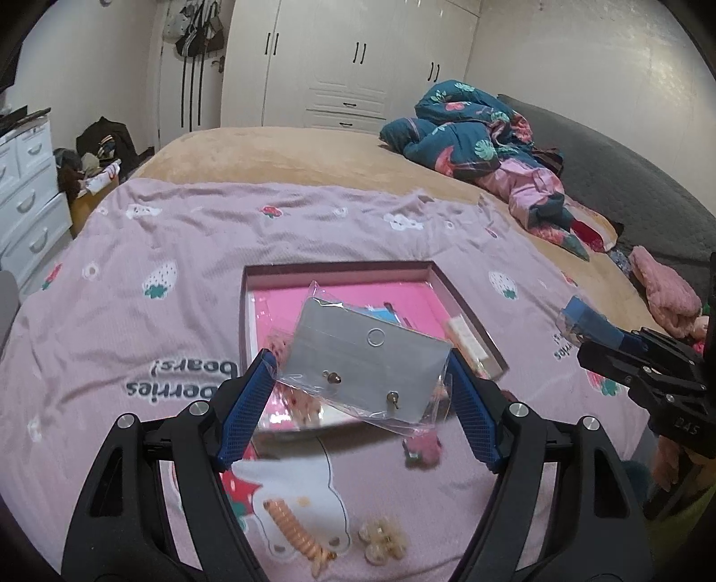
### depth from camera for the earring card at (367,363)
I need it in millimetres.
roughly 105 mm

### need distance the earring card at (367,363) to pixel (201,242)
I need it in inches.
roughly 16.3 in

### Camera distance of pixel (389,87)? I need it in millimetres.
roughly 2143 mm

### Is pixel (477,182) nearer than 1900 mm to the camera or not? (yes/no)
yes

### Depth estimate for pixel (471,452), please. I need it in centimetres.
roughly 23.9 cm

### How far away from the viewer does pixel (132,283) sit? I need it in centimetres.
roughly 30.2 cm

